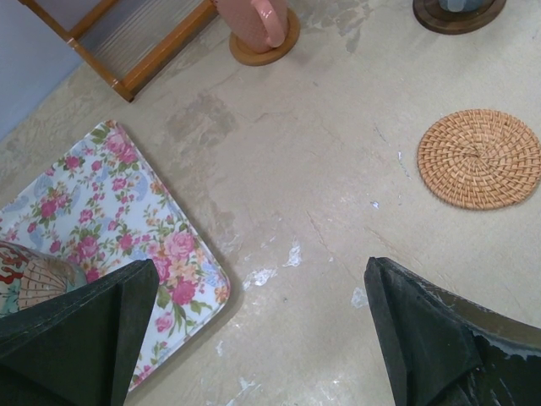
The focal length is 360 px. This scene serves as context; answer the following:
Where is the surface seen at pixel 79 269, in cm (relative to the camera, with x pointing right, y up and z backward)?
(-20.7, -7.2, -39.7)

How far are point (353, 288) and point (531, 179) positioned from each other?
0.562 ft

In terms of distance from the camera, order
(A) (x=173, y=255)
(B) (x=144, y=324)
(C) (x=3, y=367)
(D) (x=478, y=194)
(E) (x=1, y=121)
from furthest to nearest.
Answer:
(E) (x=1, y=121) > (A) (x=173, y=255) > (D) (x=478, y=194) > (B) (x=144, y=324) > (C) (x=3, y=367)

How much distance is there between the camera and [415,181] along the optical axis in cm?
32.5

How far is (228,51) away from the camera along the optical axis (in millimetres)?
459

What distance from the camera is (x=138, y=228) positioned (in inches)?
15.72

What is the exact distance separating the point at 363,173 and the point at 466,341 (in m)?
0.279

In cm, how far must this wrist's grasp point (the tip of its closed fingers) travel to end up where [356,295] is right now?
18.3

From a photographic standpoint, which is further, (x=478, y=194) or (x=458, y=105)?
(x=458, y=105)

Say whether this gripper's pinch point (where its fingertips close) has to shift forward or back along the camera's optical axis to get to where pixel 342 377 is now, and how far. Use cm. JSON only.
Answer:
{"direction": "forward", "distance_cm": 13.8}

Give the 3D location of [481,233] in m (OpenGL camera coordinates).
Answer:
(0.173, -0.025, -0.292)

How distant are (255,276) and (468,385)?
275 millimetres

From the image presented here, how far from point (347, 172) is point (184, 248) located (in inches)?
7.05

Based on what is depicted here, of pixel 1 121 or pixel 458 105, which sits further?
pixel 1 121

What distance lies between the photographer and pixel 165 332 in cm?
34.5

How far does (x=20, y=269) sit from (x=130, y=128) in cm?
21.5

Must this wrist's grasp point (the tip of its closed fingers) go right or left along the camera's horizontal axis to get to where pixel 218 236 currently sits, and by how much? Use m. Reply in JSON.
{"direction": "left", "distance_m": 0.049}

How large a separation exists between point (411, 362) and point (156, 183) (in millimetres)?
357

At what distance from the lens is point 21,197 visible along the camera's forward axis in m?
0.462

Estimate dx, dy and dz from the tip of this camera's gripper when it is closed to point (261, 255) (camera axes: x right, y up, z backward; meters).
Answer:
(-0.005, -0.024, -0.198)

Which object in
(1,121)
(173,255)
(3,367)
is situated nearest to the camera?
(3,367)

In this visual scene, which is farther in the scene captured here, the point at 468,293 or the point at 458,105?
the point at 458,105

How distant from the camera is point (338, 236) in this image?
12.96 inches

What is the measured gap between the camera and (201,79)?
45.6 centimetres

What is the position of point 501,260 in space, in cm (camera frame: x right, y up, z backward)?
(18.3, -4.6, -28.0)

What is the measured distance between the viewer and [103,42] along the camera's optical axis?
0.541 metres

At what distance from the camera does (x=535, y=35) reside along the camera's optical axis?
0.338m
